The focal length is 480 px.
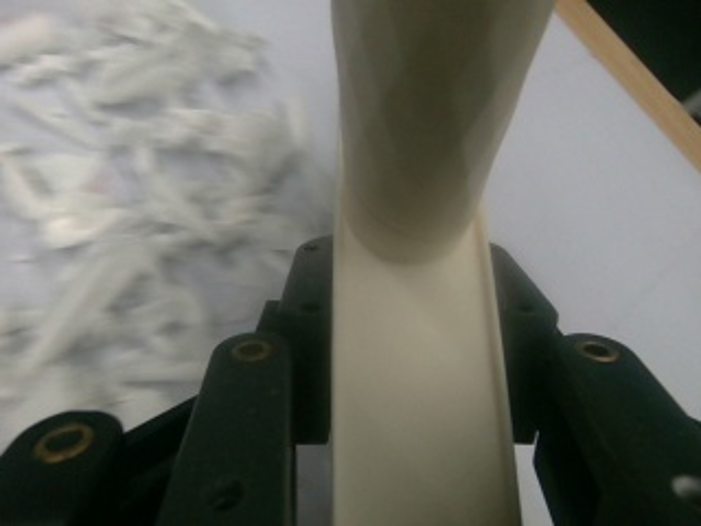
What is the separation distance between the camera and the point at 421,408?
7.2 cm

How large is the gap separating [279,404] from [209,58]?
146 millimetres

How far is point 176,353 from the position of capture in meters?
0.13

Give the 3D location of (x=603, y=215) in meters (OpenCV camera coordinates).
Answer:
(0.123, -0.023, 0.229)

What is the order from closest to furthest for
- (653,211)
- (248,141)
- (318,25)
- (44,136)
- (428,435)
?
(428,435), (44,136), (248,141), (318,25), (653,211)

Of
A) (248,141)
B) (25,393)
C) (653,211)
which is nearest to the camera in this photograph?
(25,393)

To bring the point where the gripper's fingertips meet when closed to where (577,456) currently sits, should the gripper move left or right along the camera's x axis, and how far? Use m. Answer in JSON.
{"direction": "right", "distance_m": 0.019}

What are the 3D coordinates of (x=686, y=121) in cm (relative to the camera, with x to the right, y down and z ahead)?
(24.9, -10.5, 34.5)

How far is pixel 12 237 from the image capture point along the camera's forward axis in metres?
0.13

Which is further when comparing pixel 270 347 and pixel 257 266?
pixel 257 266

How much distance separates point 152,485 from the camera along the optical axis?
2.46 inches

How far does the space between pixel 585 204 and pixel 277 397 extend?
0.691 ft

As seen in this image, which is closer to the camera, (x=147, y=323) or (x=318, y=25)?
(x=147, y=323)

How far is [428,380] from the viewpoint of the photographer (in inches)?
2.93

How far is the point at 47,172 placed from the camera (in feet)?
0.46

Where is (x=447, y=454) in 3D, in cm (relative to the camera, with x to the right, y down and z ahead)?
(1.4, 2.8, 6.8)

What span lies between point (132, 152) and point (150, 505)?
11.8 centimetres

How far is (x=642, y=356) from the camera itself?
0.20 meters

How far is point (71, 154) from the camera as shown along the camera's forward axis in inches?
5.70

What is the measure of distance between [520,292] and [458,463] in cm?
3.5

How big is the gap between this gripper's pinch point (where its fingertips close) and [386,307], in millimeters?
31

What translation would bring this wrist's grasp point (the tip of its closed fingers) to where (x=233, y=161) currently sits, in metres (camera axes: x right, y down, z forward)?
(-0.051, -0.042, 0.052)

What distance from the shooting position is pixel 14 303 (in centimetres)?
12.3

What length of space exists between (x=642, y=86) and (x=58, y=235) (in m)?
0.38

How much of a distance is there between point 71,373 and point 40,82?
95mm

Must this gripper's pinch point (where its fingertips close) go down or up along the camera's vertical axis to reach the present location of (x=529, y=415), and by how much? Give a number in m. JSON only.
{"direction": "down", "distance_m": 0.018}

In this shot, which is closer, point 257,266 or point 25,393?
point 25,393
